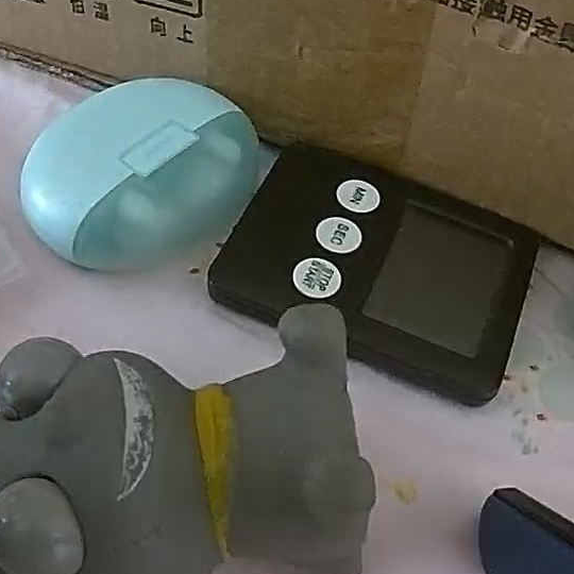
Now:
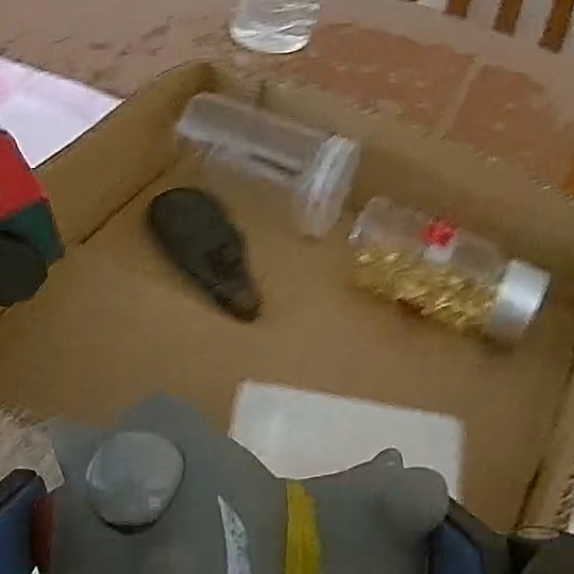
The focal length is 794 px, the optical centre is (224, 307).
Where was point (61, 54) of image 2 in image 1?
out of view
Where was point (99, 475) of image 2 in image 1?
moved
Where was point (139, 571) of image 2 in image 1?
moved
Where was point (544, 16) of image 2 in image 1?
out of view
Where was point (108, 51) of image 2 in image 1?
out of view
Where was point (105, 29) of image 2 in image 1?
out of view
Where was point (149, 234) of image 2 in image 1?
out of view
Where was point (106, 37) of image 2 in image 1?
out of view
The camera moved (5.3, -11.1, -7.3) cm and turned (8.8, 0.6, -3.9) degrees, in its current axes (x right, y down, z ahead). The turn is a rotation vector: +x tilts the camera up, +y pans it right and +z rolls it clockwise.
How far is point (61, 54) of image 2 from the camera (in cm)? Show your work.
Same point in image 1: out of view, so can't triangulate
Depth by eye: about 55.0 cm
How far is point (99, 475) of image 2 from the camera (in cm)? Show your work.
Same point in image 1: it moved, so can't triangulate
Depth by eye: about 10.8 cm
